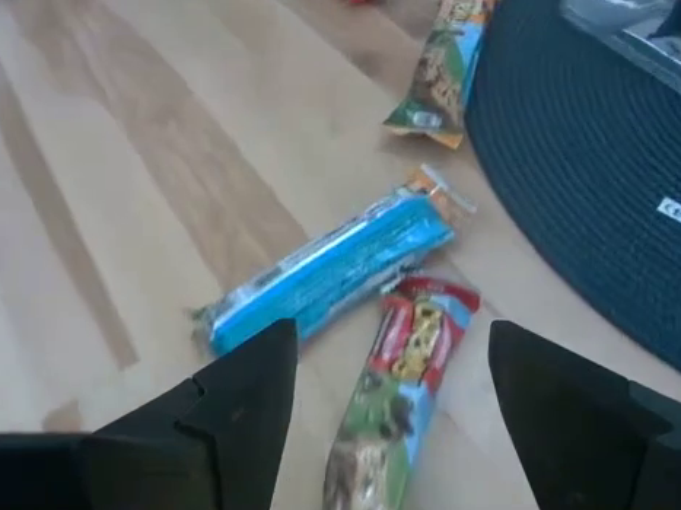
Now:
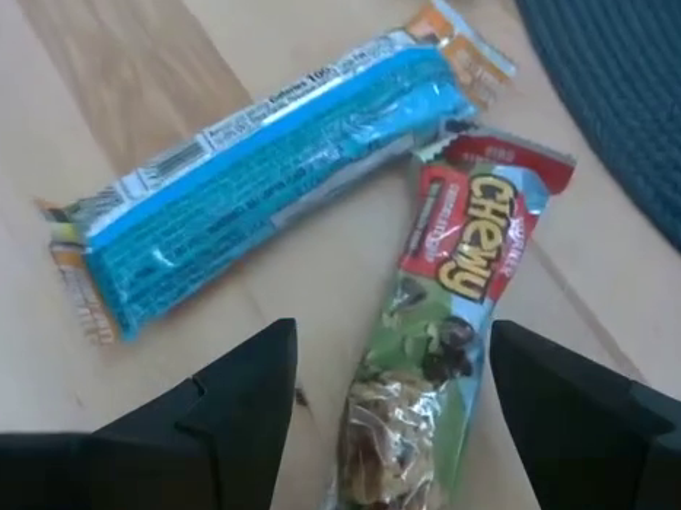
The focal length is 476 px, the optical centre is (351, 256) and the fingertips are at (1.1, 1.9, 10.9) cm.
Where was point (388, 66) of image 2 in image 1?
[396, 211]
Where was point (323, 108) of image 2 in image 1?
[356, 240]
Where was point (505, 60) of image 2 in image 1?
[468, 203]
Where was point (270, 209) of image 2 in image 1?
[327, 304]
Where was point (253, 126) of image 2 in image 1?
[313, 254]
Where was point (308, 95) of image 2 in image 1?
[347, 233]
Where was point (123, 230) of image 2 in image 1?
[233, 324]
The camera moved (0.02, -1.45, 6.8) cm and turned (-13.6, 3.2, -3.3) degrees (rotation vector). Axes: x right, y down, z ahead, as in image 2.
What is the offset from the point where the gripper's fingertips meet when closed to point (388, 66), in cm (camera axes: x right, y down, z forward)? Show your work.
Same point in image 1: (396, 211)
Lens distortion: small
Without the rotation = (396, 211) rotated by (13.6, -3.2, 3.3) degrees = (377, 95)
Disparity in y = 95 - 66 = 29 px
Pixels from centre = 95 - 256 = -161 px
Depth = (focal length * move down - pixels from centre * move ahead) / disparity = (476 * (-1.45) - (-161) * 6.8) / 29 = (-690.2 - (-1094.8)) / 29 = 404.6 / 29 = 14.0 cm
Right of the camera = (x - centre x) * depth / focal length = (388 - 351) * 14.0 / 476 = 1.1 cm
Down from the camera = (y - centre y) * depth / focal length = (66 - 256) * 14.0 / 476 = -5.6 cm
Offset = (right, down, depth) - fingertips = (1.1, -5.6, 14.0) - (1.1, 1.9, 10.9) = (0.0, -7.5, 3.1) cm
Between the fingers? no
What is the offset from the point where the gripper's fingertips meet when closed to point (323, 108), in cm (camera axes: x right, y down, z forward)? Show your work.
Same point in image 1: (356, 240)
Lens distortion: small, but the parallax is too slight for a reliable depth
Depth ~ 12.6 cm
Right of the camera = (x - centre x) * depth / focal length = (323 - 351) * 12.6 / 476 = -0.7 cm
Down from the camera = (y - centre y) * depth / focal length = (108 - 256) * 12.6 / 476 = -3.9 cm
Offset = (right, down, depth) - fingertips = (-0.7, -3.9, 12.6) - (1.1, 1.9, 10.9) = (-1.8, -5.8, 1.7) cm
Between the fingers? no
